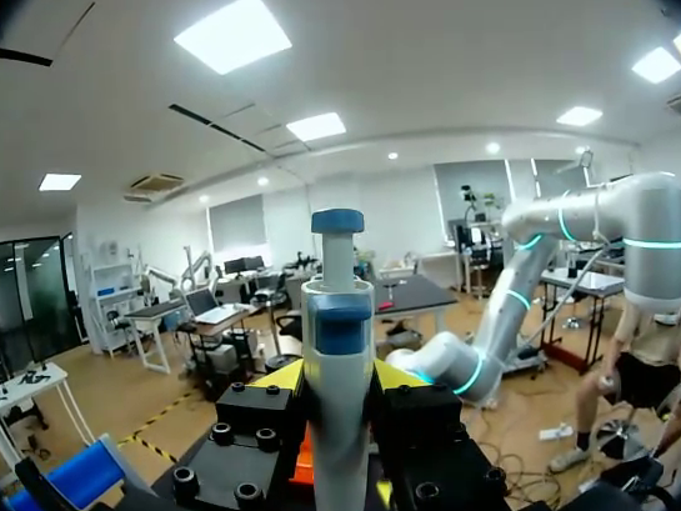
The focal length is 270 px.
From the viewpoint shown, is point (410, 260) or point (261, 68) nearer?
point (261, 68)

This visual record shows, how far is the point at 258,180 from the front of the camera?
14.739ft

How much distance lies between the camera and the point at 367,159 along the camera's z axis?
4.245 metres

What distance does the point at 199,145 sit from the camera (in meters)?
2.651

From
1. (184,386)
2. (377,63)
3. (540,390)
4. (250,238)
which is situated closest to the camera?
(540,390)

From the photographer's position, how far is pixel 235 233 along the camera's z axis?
5837mm

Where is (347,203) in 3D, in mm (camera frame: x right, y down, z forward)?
(150, -1038, 5194)

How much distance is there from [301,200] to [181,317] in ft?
11.247

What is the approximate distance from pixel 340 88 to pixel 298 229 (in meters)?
3.665

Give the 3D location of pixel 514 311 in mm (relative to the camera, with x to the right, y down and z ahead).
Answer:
(375, 119, 476)

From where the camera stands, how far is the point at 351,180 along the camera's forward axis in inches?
202.36

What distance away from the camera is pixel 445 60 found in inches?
64.75

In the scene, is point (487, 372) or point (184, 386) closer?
point (487, 372)

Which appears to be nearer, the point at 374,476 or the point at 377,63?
the point at 374,476

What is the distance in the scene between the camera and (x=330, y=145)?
3.599m

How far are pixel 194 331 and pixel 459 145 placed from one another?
4.290 meters

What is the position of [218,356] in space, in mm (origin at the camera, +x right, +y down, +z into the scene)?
(-1233, 1015, 2337)

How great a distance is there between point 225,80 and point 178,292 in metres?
2.089

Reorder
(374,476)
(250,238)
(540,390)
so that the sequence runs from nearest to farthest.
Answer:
(374,476)
(540,390)
(250,238)

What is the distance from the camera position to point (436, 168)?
4855 mm

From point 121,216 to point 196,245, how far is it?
2128 millimetres

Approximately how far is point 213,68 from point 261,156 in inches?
89.29

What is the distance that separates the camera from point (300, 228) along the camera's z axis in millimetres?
5492
